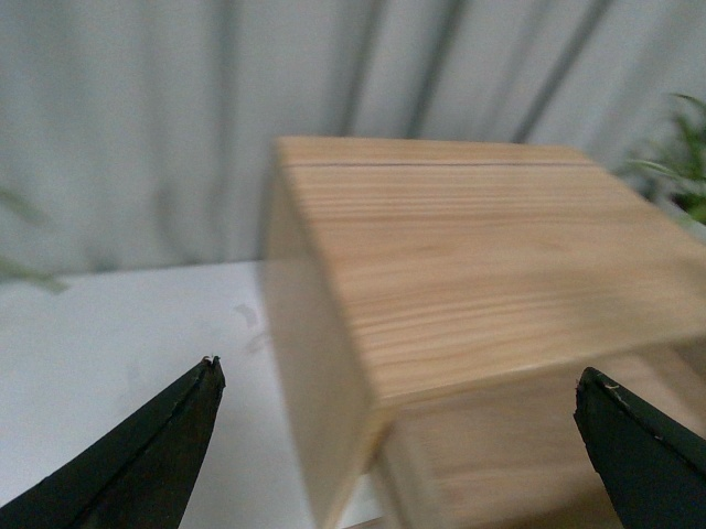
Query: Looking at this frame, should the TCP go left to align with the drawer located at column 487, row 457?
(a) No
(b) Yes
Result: a
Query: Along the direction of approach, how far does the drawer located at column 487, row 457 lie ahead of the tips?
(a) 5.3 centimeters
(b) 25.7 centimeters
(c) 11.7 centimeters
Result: c
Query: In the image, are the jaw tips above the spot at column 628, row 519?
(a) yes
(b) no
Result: a
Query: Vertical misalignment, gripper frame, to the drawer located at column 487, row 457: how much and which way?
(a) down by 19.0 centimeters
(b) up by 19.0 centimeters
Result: a
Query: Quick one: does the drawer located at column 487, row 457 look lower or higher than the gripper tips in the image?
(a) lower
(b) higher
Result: a
